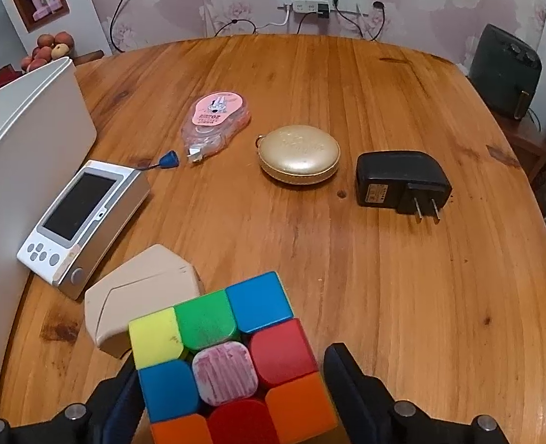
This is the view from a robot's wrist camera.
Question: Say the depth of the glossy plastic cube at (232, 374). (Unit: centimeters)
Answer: 8.1 centimeters

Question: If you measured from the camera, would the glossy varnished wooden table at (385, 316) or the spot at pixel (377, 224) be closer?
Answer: The glossy varnished wooden table at (385, 316)

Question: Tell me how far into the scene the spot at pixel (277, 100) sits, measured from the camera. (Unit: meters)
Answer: 0.265 meters

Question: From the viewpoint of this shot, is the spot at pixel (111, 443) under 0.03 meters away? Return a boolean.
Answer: False

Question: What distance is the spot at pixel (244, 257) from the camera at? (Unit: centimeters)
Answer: 16.9 centimeters

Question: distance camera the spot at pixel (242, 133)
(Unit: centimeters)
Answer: 23.7 centimeters

